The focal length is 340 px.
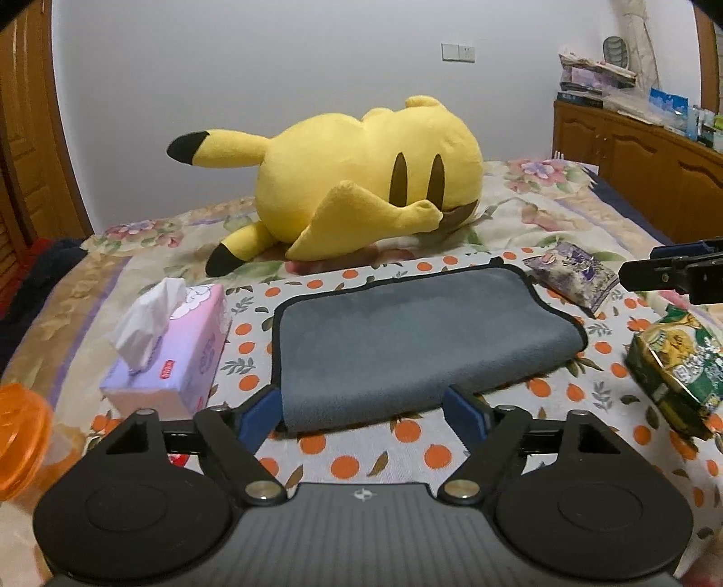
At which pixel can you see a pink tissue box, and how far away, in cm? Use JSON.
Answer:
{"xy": [176, 352], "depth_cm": 26.4}

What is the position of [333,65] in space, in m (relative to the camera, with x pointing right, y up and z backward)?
(-0.136, 1.103, -1.202)

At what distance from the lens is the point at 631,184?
3.518 ft

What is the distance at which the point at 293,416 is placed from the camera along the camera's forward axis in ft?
0.82

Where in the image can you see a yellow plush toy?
[361,180]

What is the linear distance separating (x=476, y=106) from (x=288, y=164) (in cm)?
142.7

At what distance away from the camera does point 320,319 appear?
362 mm

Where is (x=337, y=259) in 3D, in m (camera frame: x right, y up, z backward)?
(-0.041, 0.081, -0.512)

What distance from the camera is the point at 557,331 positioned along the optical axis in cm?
29.3

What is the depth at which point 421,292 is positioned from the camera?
0.39 metres

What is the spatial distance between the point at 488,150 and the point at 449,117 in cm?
129.0

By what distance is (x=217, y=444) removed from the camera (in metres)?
0.08

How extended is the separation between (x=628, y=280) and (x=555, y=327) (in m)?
0.11

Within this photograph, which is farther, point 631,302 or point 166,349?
point 631,302

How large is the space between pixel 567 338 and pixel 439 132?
1.231 feet

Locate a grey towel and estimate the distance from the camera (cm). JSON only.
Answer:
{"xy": [406, 342], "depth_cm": 31.7}

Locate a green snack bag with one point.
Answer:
[673,375]

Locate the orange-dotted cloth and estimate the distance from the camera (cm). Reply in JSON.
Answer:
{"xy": [361, 460], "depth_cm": 23.9}

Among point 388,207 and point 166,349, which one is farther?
point 388,207

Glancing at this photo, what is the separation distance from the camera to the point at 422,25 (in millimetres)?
1122

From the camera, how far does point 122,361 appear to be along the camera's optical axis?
251 mm

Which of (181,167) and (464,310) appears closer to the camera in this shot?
(464,310)
